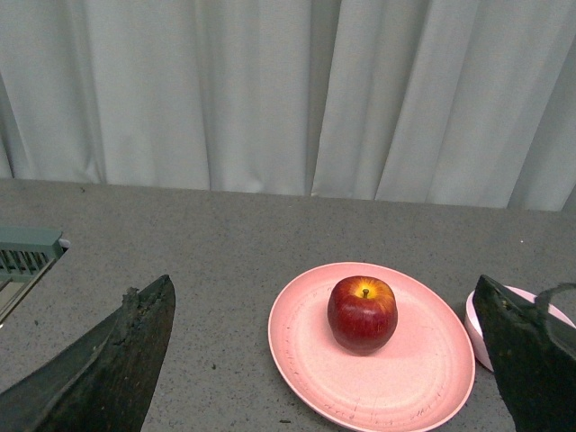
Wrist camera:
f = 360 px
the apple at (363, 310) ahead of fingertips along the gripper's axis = 0.193 m
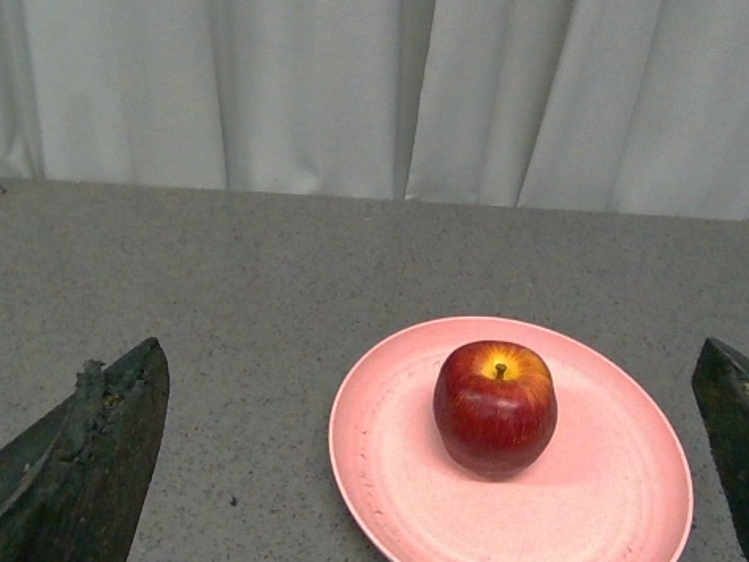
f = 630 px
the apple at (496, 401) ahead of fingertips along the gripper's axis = 0.191 m
